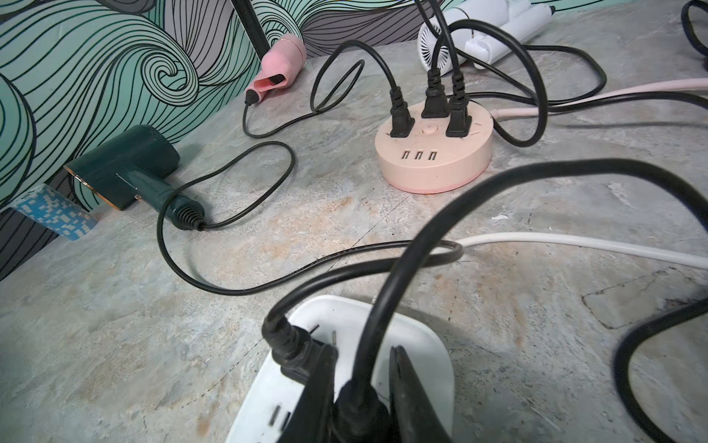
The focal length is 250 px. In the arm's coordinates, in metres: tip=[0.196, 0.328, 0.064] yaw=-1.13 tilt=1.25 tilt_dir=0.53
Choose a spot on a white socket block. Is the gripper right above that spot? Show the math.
White socket block: at (429, 337)
Spot straight below the gripper: (390, 397)
Offset right in the picture ≈ 0.026 m
Offset up in the picture ≈ 0.016 m
Picture right, in the arm's axes = (cos(yaw), sin(yaw)) = (cos(-1.13), sin(-1.13)) = (0.427, -0.904)
Picture up, in the arm's axes = (-sin(yaw), cos(yaw)) = (0.904, 0.427)
Move = offset right · picture right + offset up · picture up = 0.026 · (0.427, -0.904) + 0.016 · (0.904, 0.427) = (0.026, -0.017) m
Goal = tip + move = (0.196, 0.328) + (0.026, -0.017) = (0.222, 0.311) m
Length of the move = √(0.026² + (-0.017)²) = 0.031 m
Lined up (within 0.02 m)? 0.031 ≥ 0.02, so no
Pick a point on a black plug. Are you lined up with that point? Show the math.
Black plug: at (354, 406)
Spot straight below the gripper: (390, 397)
Offset right in the picture ≈ 0.005 m (as if seen from straight overhead; perspective puts the point's pixel left of the landing spot)
Offset up in the picture ≈ -0.018 m
Picture right, in the arm's axes = (cos(yaw), sin(yaw)) = (cos(-1.13), sin(-1.13)) = (0.427, -0.904)
Picture up, in the arm's axes = (-sin(yaw), cos(yaw)) = (0.904, 0.427)
Move = offset right · picture right + offset up · picture up = 0.005 · (0.427, -0.904) + (-0.018) · (0.904, 0.427) = (-0.014, -0.012) m
Goal = tip + move = (0.196, 0.328) + (-0.014, -0.012) = (0.182, 0.316) m
Length of the move = √((-0.014)² + (-0.012)²) = 0.018 m
Lined up (within 0.02 m)? 0.018 < 0.02, so yes
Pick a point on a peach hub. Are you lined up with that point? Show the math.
Peach hub: at (433, 168)
Spot straight below the gripper: (390, 397)
Offset right in the picture ≈ 0.052 m
Offset up in the picture ≈ 0.139 m
Picture right, in the arm's axes = (cos(yaw), sin(yaw)) = (cos(-1.13), sin(-1.13)) = (0.427, -0.904)
Picture up, in the arm's axes = (-sin(yaw), cos(yaw)) = (0.904, 0.427)
Move = offset right · picture right + offset up · picture up = 0.052 · (0.427, -0.904) + 0.139 · (0.904, 0.427) = (0.148, 0.012) m
Goal = tip + move = (0.196, 0.328) + (0.148, 0.012) = (0.344, 0.340) m
Length of the move = √(0.148² + 0.012²) = 0.148 m
Lined up (within 0.02 m)? 0.148 ≥ 0.02, so no
